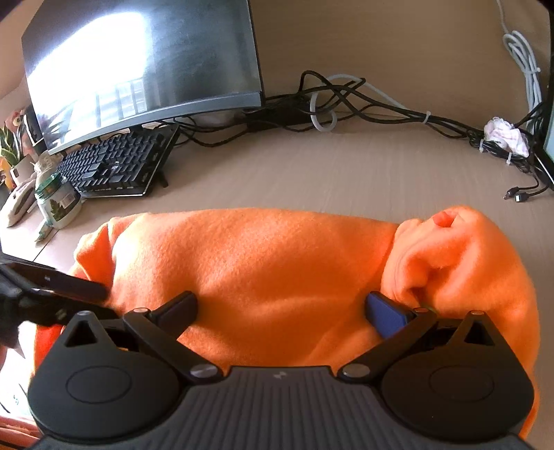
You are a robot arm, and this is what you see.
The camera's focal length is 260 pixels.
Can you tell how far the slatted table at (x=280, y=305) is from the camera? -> I don't see any slatted table in this image.
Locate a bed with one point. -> I don't see any bed in this image.
Along the viewing direction, how far away is the spot at pixel (x=137, y=137)? -> 37 cm
